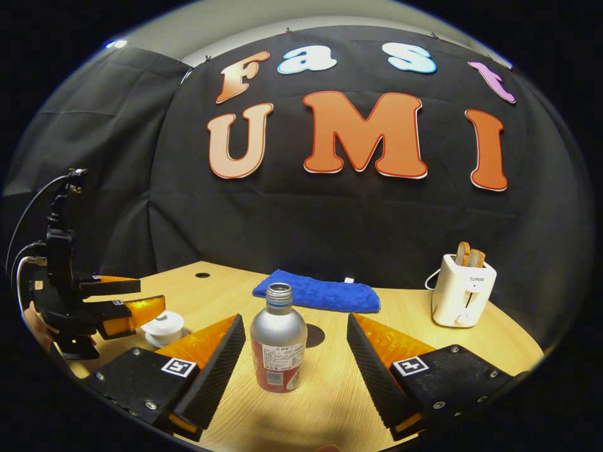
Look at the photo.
Input: Check which of the point at column 241, row 368 and the point at column 445, row 233 is farther from the camera.
A: the point at column 241, row 368
B: the point at column 445, row 233
Output: B
Input: I need the actual distance from the point at column 241, row 368 to the point at column 426, row 360, not the on-screen one.
A: 11.8 inches
B: 5.6 inches
Output: A
Input: is the camera less than 20 inches away from the point at column 230, row 166
A: No
B: Yes
Output: A
Input: what is distance of the point at column 426, row 360 to the camera
A: 2.4 inches
B: 1.3 inches
Output: A
Input: The point at column 409, row 331 — depth?
A: 6.8 inches
B: 13.4 inches
Output: B
Input: Estimate how far the point at column 445, row 233 lies from the point at column 230, row 166 in the physical scene.
A: 51.1 inches
B: 28.6 inches
C: 16.0 inches
D: 9.0 inches
Output: B
Input: The point at column 255, row 273: less than 13 inches from camera?
A: No
B: Yes
Output: A
